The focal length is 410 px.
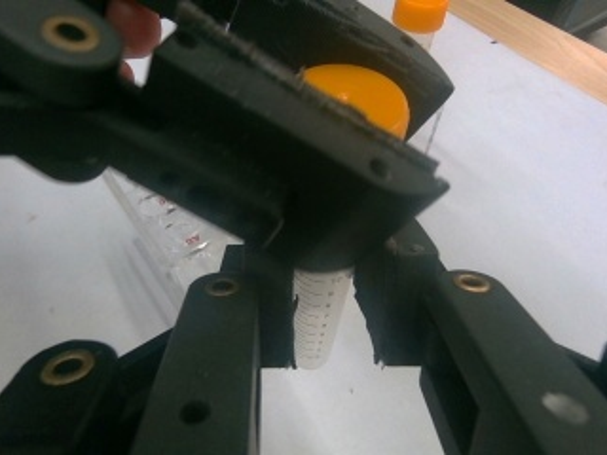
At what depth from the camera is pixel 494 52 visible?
354 millimetres

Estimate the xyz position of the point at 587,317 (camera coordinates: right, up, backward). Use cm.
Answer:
(14.5, -4.6, -21.4)

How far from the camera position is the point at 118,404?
60 mm

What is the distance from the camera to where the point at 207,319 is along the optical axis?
65 mm

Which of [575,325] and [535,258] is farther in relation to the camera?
[535,258]

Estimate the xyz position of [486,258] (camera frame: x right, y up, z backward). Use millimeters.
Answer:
(103, -18, -234)

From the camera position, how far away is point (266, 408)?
0.187 meters

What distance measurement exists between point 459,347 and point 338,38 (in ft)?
0.192

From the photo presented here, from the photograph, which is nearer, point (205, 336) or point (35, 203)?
point (205, 336)

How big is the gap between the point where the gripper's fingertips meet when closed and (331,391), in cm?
10.5

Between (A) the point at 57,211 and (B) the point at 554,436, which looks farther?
(A) the point at 57,211

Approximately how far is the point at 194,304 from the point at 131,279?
0.174 m

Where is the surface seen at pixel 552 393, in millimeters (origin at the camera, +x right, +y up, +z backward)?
(30, -20, -50)

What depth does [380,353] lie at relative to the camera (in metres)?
0.084

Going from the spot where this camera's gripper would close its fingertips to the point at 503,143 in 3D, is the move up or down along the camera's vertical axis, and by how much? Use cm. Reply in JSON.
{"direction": "up", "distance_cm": 6.5}

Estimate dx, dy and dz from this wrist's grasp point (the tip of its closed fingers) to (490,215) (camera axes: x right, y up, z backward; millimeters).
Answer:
(107, 14, -140)

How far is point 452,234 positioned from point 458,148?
7.4 cm

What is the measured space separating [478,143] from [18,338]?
0.302 m

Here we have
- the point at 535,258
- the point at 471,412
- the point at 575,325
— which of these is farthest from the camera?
the point at 535,258

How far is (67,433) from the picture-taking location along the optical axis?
48 millimetres

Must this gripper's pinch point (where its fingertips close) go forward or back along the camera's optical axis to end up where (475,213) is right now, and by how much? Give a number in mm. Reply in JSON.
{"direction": "forward", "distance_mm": 140}

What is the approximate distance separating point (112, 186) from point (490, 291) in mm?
153

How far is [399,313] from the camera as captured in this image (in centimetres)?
8.0

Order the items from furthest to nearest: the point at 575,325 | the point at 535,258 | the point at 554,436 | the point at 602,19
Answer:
the point at 602,19 → the point at 535,258 → the point at 575,325 → the point at 554,436

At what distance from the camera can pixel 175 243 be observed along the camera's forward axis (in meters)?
0.159

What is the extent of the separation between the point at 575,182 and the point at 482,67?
130 millimetres

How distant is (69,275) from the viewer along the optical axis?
226mm
